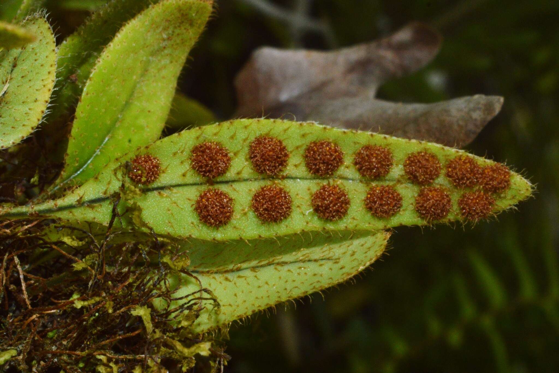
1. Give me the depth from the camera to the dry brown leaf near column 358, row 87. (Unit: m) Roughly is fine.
around 0.06 metres
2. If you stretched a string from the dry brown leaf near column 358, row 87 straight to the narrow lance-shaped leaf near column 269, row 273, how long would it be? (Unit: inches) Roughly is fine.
around 1 inch
